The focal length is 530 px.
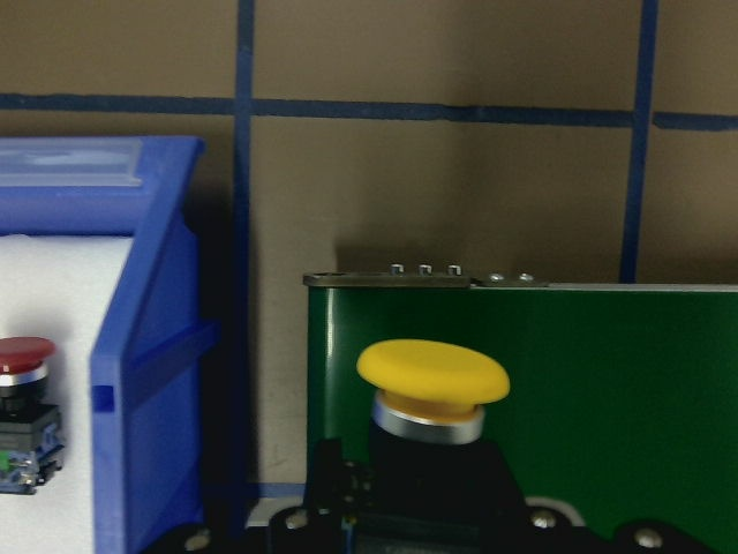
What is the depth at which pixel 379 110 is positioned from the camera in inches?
12.61

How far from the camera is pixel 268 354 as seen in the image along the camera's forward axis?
0.34 m

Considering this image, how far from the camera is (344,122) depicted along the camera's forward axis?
1.052 ft

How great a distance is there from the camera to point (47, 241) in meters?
0.29

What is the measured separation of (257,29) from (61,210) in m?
0.15

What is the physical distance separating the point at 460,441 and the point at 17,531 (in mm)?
302

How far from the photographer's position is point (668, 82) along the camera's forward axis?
0.32m

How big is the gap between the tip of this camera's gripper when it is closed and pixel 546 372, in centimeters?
13.1

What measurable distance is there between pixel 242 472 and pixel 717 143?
360 mm

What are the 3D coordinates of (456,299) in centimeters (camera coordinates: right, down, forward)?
(4.1, 1.0, 26.2)

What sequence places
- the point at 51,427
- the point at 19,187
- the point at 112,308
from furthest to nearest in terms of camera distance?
the point at 51,427
the point at 19,187
the point at 112,308

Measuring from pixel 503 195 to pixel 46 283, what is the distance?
0.27 meters

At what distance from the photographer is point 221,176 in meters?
0.32

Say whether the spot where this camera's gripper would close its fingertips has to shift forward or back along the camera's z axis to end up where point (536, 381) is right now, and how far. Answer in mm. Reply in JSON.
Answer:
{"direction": "forward", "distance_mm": 107}

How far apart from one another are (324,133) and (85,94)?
143 mm

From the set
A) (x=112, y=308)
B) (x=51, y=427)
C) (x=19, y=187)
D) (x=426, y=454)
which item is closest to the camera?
(x=426, y=454)

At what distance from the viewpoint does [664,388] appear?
0.886ft

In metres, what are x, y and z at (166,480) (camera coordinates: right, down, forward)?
(-0.104, 0.102, 0.271)

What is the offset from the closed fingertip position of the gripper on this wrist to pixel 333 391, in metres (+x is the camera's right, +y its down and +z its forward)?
(-0.031, -0.002, 0.105)

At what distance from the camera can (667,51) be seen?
320 millimetres

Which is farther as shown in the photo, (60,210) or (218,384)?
(218,384)

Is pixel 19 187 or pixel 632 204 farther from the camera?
pixel 632 204

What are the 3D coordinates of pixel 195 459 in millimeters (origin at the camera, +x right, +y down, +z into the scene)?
(-107, 109, 324)

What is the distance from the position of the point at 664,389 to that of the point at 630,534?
19.1cm

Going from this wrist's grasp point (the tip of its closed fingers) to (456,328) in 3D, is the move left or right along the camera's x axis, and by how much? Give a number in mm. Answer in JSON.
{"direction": "right", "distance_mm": 29}

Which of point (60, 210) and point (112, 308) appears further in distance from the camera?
point (60, 210)

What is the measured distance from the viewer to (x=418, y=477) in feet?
0.45
